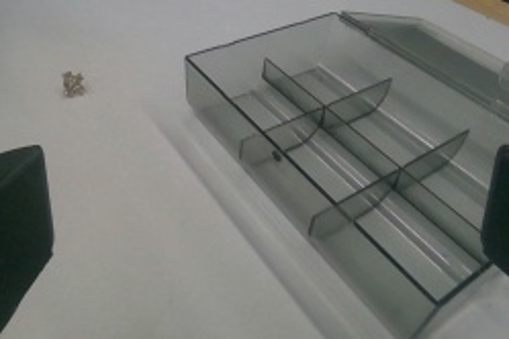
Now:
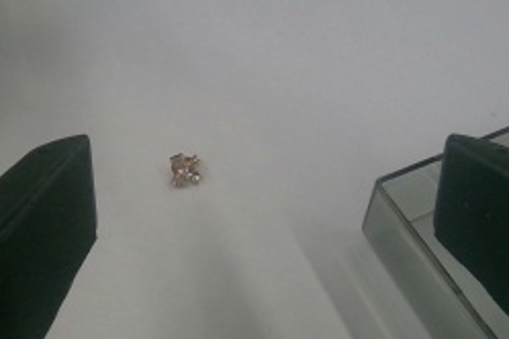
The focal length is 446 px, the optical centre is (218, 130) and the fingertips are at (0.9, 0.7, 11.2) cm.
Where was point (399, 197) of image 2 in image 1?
[202, 64]
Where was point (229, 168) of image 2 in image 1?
[104, 82]
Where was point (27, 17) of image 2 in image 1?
out of view
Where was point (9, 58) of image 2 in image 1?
out of view
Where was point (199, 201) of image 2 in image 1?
[83, 103]
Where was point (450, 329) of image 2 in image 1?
[238, 141]
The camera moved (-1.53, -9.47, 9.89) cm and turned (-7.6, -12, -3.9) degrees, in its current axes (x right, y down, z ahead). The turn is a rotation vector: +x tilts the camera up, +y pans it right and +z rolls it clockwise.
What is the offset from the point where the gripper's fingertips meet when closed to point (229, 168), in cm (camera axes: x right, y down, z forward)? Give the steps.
In image 1: (104, 82)
Lens distortion: small
Corrected for the turn = (104, 82) rotated by (7.6, 12, 3.9) degrees = (204, 19)
Disparity in y = 19 - 168 = -149 px
Pixels from centre = 19 - 130 = -111 px
Depth = (focal length * move down - pixels from centre * move ahead) / disparity = (446 * (-9.47) - (-111) * 9.89) / (-149) = (-4223.62 - (-1097.79)) / (-149) = -3125.83 / (-149) = 21.0 cm
Right of the camera = (x - centre x) * depth / focal length = (229 - 218) * 21.0 / 446 = 0.5 cm
Down from the camera = (y - centre y) * depth / focal length = (168 - 130) * 21.0 / 446 = 1.8 cm
From the fingertips = (right, down, depth) - fingertips = (0.5, 1.8, 21.0) - (0.9, 0.7, 11.2) = (-0.4, 1.1, 9.8) cm
Between the fingers? no
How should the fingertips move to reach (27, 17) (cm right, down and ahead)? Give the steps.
In image 1: out of view, so can't triangulate
Estimated depth ~ 30.6 cm
Right of the camera = (x - centre x) * depth / focal length = (27 - 218) * 30.6 / 446 = -13.1 cm
Down from the camera = (y - centre y) * depth / focal length = (17 - 130) * 30.6 / 446 = -7.8 cm
From the fingertips = (right, down, depth) - fingertips = (-13.1, -7.8, 30.6) - (0.9, 0.7, 11.2) = (-14.0, -8.5, 19.4) cm
Between the fingers? no
